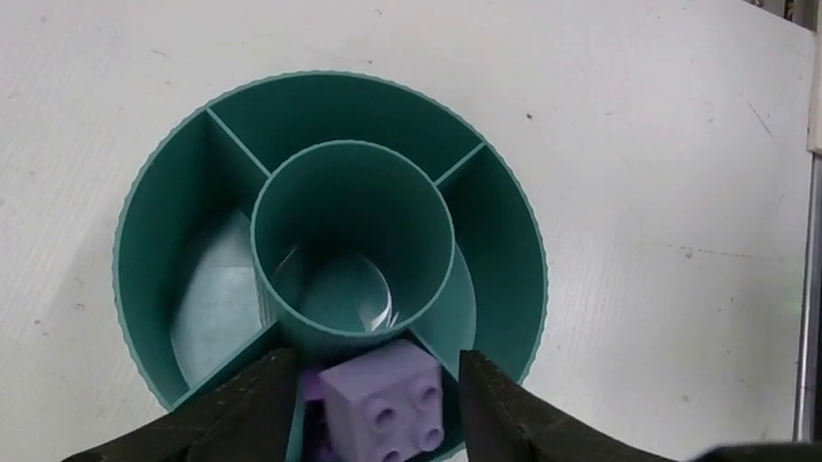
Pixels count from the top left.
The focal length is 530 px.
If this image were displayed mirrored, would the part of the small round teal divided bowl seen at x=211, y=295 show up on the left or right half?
right
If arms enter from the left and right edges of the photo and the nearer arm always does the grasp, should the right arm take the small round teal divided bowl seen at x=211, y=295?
no
